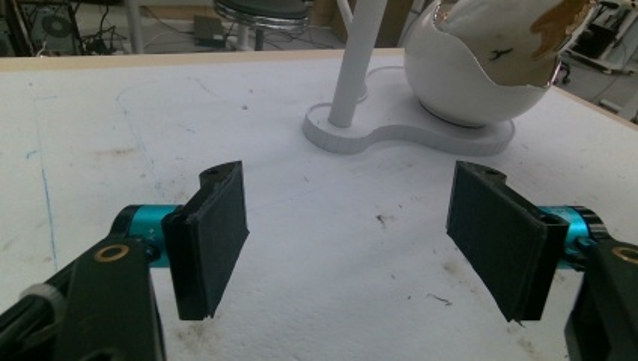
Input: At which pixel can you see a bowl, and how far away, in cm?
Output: (479, 71), 26 centimeters
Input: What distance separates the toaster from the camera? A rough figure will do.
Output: The camera can't see the toaster from here.
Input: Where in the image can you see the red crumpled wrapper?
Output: I'd need a view that shows the red crumpled wrapper, and this one doesn't.
